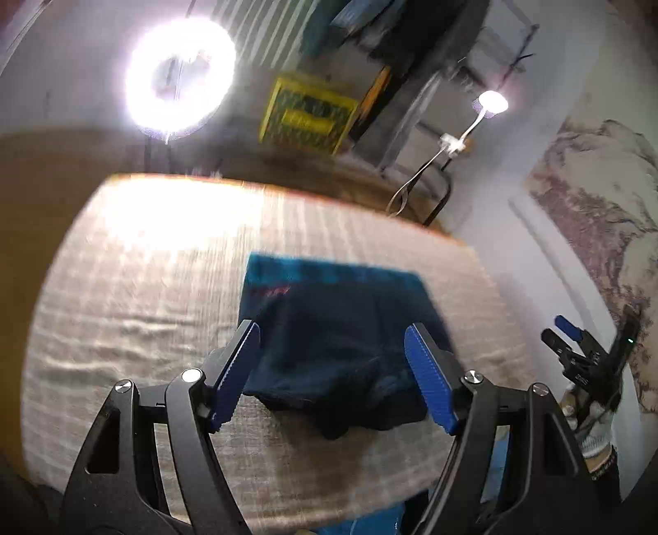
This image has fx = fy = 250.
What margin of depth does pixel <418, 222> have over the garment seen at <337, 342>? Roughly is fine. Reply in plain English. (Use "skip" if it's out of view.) Roughly 46 in farther from the camera.
